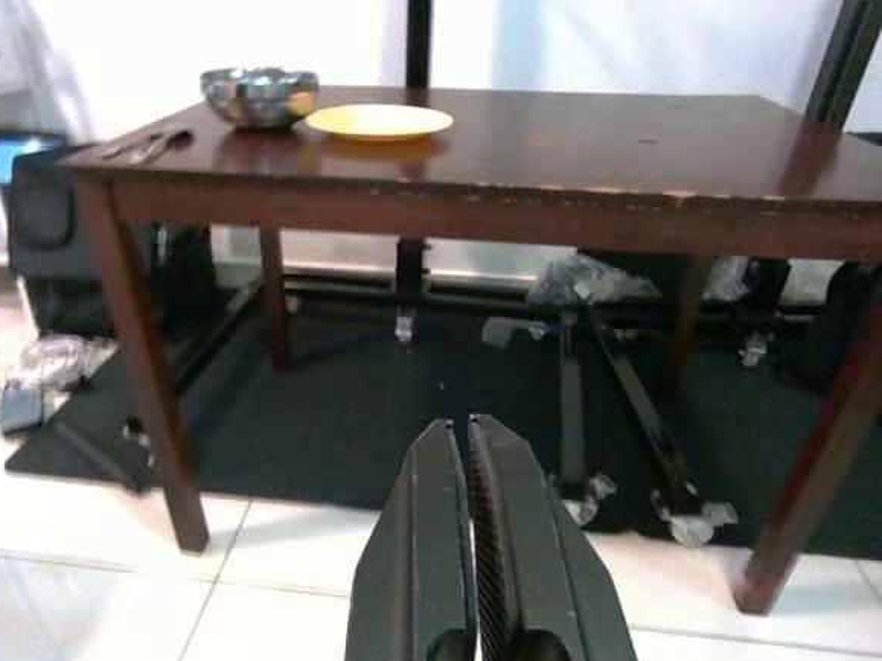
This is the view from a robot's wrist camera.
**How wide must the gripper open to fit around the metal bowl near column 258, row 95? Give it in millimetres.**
Close to 75 millimetres.

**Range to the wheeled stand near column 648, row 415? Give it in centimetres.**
Estimated at 117.8 centimetres.

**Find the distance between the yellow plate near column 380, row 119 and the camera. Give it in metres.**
Close to 0.853 metres.

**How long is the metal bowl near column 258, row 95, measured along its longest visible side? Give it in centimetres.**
close to 14.5 centimetres

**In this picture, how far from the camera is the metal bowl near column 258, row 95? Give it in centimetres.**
About 79.4 centimetres.

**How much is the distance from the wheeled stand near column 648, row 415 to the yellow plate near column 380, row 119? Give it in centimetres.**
The distance is about 74.7 centimetres.

